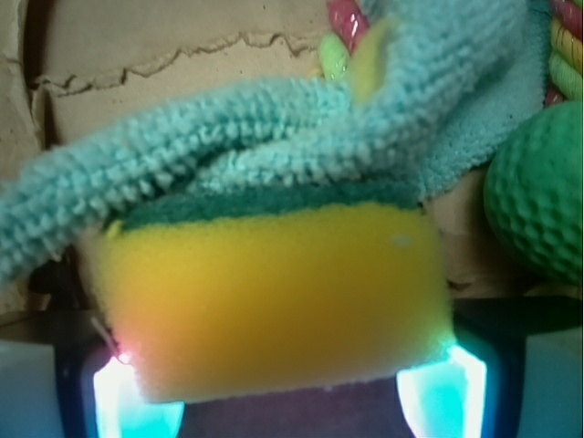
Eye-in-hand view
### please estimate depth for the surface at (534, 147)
5.4 cm

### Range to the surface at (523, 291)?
7.3 cm

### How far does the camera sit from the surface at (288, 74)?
8.5 cm

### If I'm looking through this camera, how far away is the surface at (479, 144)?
7.0 cm

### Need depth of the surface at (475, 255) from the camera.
7.3 cm

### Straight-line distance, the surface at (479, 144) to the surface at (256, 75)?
6.1 cm

